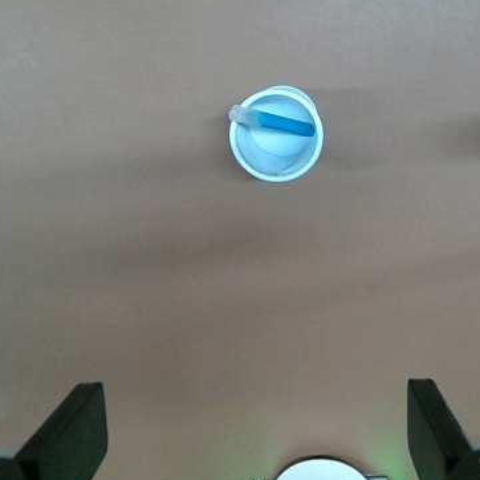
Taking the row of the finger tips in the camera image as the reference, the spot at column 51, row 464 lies below it.
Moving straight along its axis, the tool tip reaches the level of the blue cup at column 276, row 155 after 42.9 centimetres.
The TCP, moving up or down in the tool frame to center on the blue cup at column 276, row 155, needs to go 6.3 centimetres up.
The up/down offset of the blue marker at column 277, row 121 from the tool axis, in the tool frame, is 10.1 centimetres up.
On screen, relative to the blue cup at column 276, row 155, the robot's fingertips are lower.
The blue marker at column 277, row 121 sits 42.9 centimetres from the gripper's fingertips.
